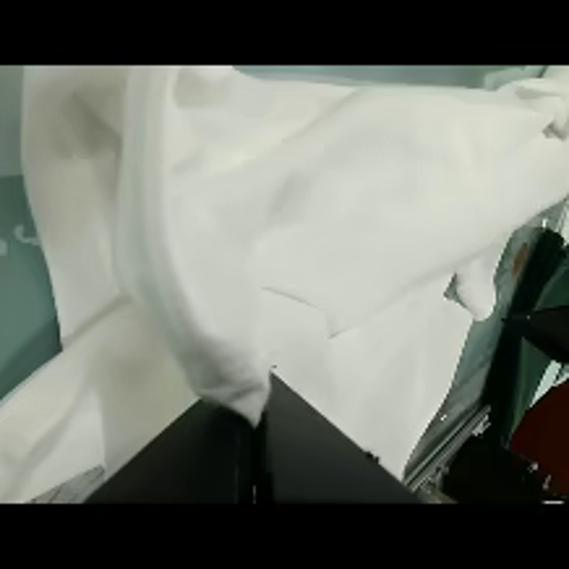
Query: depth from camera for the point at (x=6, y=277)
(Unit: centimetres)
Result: The distance from the camera to the point at (x=6, y=277) is 18.8 cm.
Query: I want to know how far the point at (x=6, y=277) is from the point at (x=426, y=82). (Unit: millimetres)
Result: The direct distance between the point at (x=6, y=277) and the point at (x=426, y=82) works out to 274 mm.
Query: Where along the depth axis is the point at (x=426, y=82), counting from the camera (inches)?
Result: In camera coordinates, the point at (x=426, y=82) has a depth of 14.6 in.
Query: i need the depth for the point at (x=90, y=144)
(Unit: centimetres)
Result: From where the picture was taken, the point at (x=90, y=144) is about 19.2 cm away.
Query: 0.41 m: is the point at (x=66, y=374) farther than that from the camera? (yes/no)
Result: no
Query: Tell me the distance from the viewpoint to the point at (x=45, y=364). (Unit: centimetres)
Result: Seen from the camera, the point at (x=45, y=364) lies at a depth of 20.8 cm.
